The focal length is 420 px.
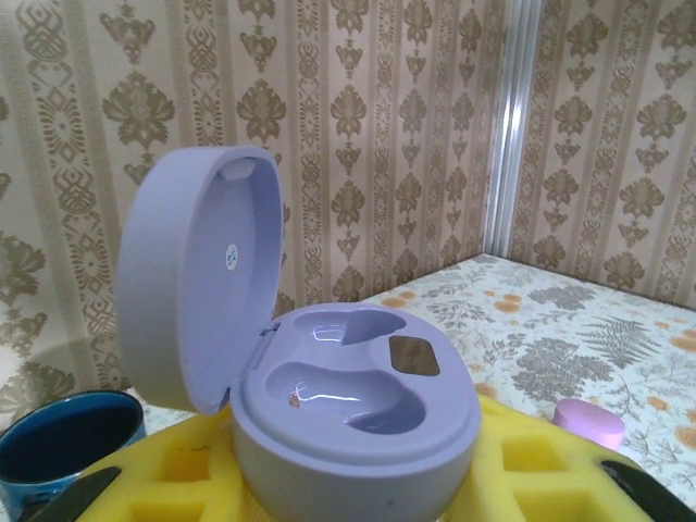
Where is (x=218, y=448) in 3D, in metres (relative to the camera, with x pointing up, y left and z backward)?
(-0.030, 0.021, -0.067)

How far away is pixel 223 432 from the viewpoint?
0.07m

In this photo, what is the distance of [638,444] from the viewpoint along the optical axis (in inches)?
15.74

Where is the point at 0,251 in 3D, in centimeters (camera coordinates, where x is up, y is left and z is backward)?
(0.9, 31.8, -38.0)

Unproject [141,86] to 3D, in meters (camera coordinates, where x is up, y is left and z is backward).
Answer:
(0.176, 0.211, -0.422)

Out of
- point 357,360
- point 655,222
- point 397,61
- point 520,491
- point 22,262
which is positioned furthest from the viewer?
point 655,222

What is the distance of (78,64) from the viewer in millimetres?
383

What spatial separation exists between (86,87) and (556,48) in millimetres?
782

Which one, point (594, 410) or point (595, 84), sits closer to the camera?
point (594, 410)

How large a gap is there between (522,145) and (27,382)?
893mm

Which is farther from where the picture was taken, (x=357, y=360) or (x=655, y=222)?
(x=655, y=222)

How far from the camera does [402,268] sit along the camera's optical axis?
78.2 cm

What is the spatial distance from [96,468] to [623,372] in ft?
1.94

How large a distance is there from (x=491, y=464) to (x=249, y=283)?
61 mm

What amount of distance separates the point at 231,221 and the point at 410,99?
663 millimetres

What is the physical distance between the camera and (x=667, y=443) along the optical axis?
402 millimetres

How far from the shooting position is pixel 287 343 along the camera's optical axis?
0.264 ft

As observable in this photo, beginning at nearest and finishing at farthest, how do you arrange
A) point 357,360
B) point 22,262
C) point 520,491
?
point 520,491 → point 357,360 → point 22,262

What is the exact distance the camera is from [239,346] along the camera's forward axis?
83 mm

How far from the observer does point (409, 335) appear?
86 mm

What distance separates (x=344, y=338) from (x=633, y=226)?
84.1 cm

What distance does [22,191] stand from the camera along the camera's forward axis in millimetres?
379
